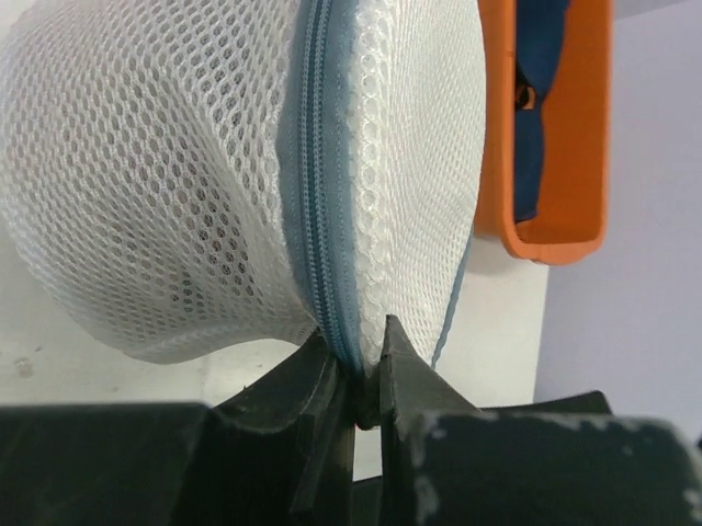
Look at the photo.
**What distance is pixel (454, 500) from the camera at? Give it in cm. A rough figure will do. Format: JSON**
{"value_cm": 3}

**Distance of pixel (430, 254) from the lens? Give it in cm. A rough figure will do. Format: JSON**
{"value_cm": 19}

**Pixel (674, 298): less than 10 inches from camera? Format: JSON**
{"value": false}

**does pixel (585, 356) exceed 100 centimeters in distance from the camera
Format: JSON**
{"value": false}

